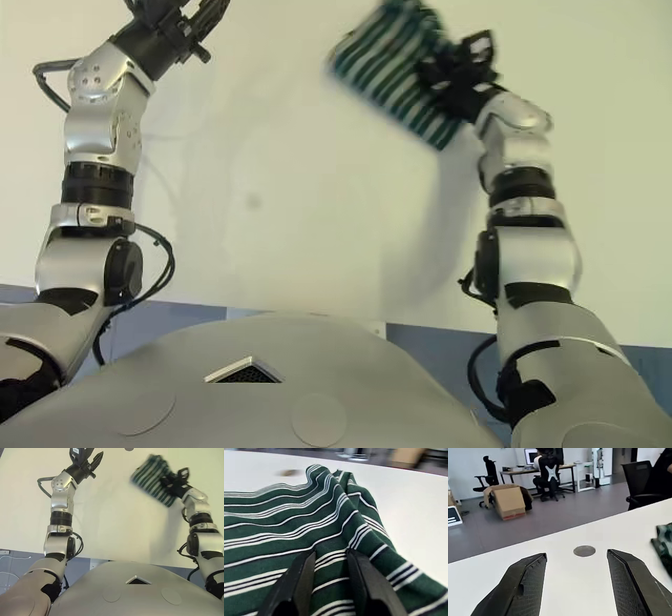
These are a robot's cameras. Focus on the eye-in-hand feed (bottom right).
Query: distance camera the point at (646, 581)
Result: Approximately 6 centimetres.
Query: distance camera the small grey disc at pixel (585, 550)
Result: Approximately 40 centimetres.
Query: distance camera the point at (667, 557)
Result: Approximately 30 centimetres.
